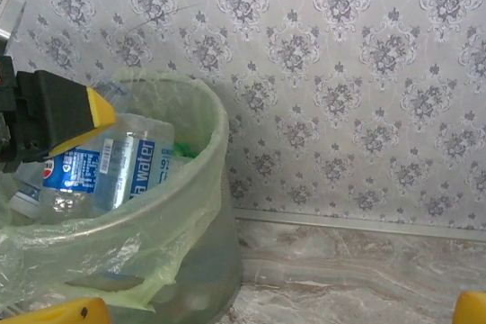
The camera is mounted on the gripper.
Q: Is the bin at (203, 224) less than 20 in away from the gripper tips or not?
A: Yes.
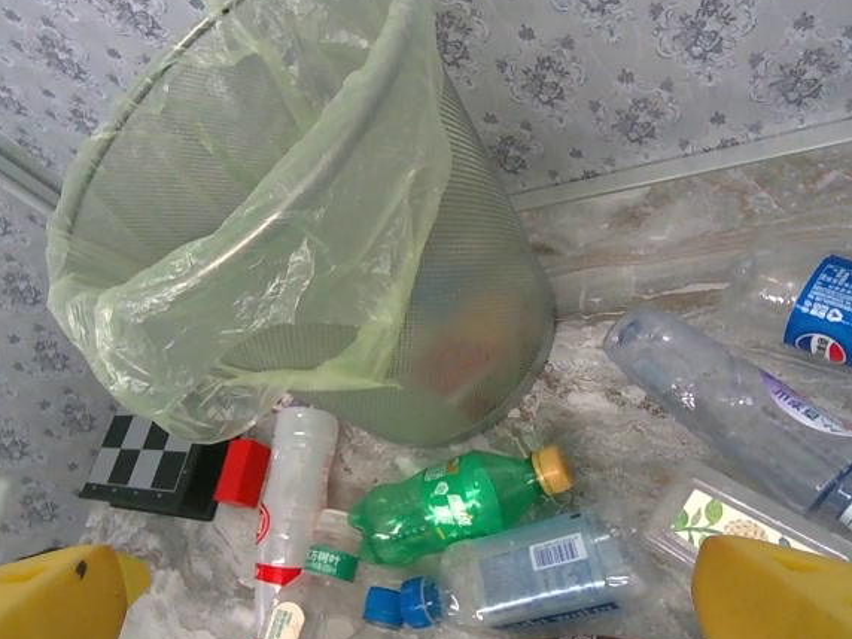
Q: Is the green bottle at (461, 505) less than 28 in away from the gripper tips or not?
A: Yes.
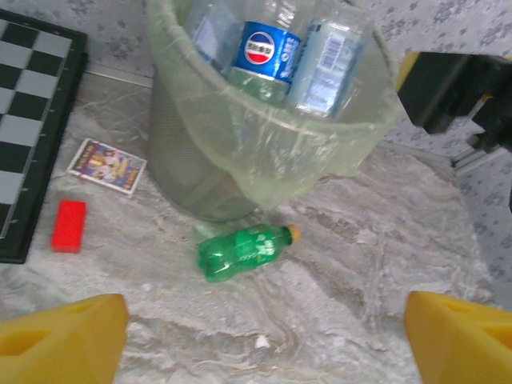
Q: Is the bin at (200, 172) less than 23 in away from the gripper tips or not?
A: Yes.
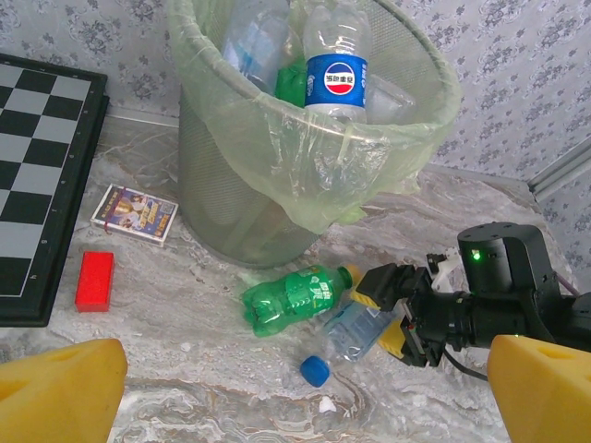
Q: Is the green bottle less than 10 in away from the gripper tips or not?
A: No.
